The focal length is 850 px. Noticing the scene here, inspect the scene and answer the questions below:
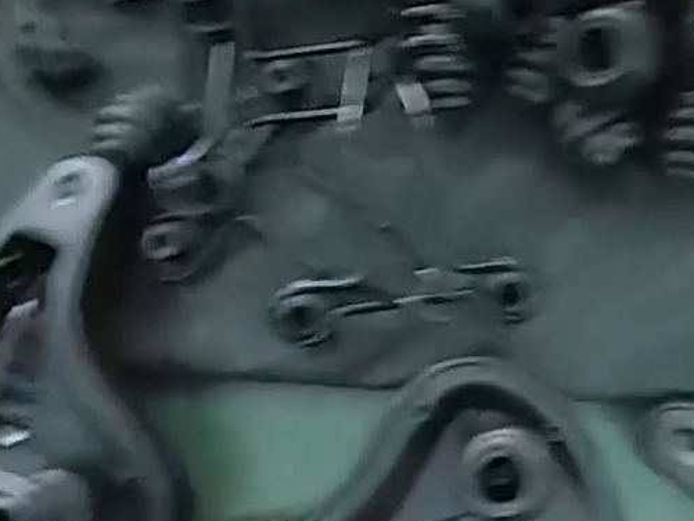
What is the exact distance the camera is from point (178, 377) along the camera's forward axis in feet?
1.769

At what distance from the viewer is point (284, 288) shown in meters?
0.514

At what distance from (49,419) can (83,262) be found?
0.334ft

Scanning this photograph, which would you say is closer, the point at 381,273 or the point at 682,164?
the point at 682,164

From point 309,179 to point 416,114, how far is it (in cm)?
8.9

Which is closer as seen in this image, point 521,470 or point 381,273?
point 521,470

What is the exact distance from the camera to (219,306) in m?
0.543

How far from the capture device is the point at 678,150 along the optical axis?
47.7 cm

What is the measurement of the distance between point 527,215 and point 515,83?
78 millimetres

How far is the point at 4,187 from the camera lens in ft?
1.939

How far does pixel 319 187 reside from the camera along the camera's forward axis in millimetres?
533

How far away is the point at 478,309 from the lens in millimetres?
516

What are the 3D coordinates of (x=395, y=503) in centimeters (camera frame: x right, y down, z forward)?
(2.7, 13.6, 46.6)

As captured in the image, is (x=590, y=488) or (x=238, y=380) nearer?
(x=590, y=488)

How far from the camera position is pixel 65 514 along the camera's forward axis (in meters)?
0.448

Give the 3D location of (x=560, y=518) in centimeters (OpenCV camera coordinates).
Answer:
(11.8, 14.3, 45.7)

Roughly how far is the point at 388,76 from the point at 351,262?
0.117 metres

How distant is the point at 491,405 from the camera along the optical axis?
0.463 m

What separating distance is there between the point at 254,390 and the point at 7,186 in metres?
0.216

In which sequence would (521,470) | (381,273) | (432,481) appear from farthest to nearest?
(381,273)
(432,481)
(521,470)

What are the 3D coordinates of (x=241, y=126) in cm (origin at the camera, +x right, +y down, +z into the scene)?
(-6.4, -8.2, 53.0)

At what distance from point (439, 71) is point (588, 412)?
22.0 cm

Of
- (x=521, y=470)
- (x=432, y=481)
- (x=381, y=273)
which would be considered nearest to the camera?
(x=521, y=470)
